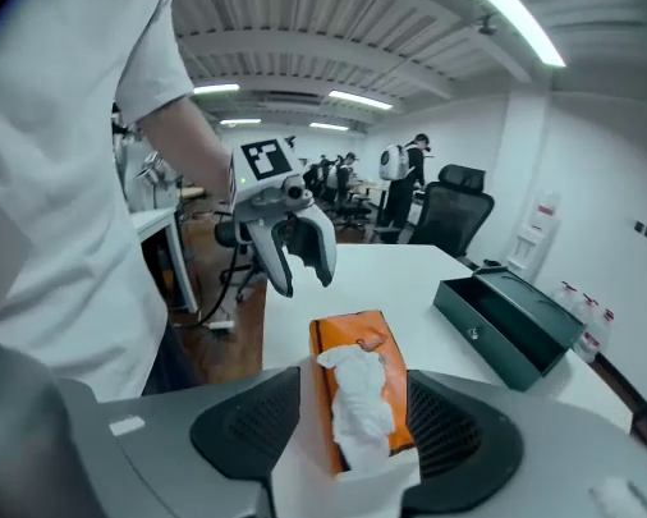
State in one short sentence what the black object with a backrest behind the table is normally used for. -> It is an office chair, normally used for sitting on.
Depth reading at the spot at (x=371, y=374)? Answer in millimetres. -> 127
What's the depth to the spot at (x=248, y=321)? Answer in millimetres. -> 1300
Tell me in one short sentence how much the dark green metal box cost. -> The photo doesn't show what the box cost, so I can't tell.
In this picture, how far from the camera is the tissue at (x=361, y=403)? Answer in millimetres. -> 108
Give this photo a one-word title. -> Workspace
